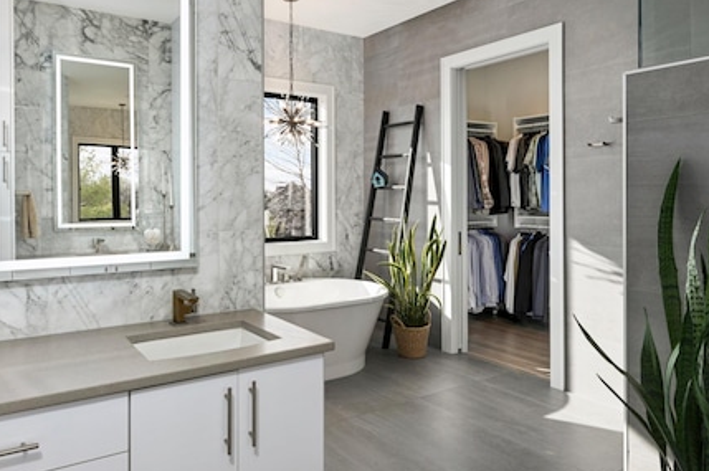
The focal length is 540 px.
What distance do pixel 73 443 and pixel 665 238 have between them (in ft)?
5.18

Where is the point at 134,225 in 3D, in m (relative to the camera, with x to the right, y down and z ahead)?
(-0.80, -0.04, 1.89)

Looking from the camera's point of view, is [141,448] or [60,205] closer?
[141,448]

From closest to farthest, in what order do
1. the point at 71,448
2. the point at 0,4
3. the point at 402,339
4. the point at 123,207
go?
the point at 71,448 < the point at 0,4 < the point at 123,207 < the point at 402,339

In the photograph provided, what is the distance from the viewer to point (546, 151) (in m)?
5.09

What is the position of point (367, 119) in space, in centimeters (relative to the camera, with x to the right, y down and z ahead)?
(11, -111, 509)

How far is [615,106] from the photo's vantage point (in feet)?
10.9

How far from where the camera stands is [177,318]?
1.87 meters

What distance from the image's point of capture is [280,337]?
1762 millimetres

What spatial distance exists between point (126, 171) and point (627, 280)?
1.77 meters

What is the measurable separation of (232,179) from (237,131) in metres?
0.19

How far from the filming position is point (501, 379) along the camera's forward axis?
3977 millimetres

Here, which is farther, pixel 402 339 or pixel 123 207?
pixel 402 339

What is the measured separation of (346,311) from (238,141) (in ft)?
6.52

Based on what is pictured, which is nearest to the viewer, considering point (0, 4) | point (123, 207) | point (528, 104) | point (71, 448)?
point (71, 448)

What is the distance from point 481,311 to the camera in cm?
577

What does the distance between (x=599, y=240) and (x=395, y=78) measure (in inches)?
88.1

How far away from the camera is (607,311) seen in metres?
3.47

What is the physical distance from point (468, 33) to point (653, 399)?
3303 millimetres

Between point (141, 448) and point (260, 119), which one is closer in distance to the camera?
point (141, 448)

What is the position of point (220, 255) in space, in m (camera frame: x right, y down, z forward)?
(-0.52, 0.08, 2.06)

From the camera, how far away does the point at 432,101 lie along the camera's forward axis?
177 inches

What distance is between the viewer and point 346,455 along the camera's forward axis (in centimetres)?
280
